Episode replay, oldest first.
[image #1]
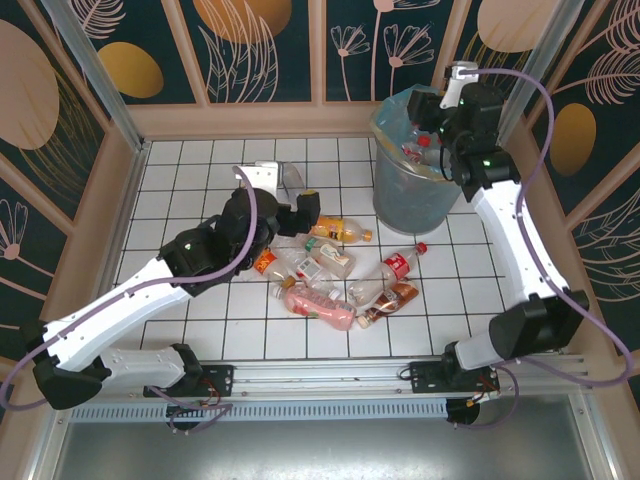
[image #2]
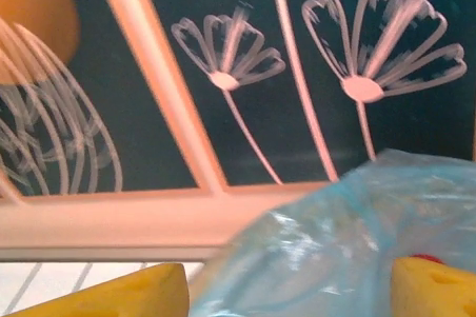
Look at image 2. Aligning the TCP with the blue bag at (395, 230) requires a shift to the right.
